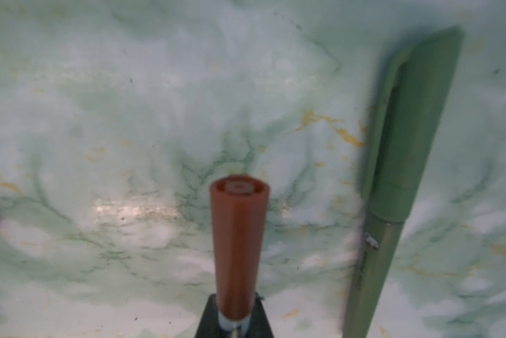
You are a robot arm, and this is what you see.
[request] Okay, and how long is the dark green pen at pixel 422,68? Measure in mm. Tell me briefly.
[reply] Approximately 124 mm.
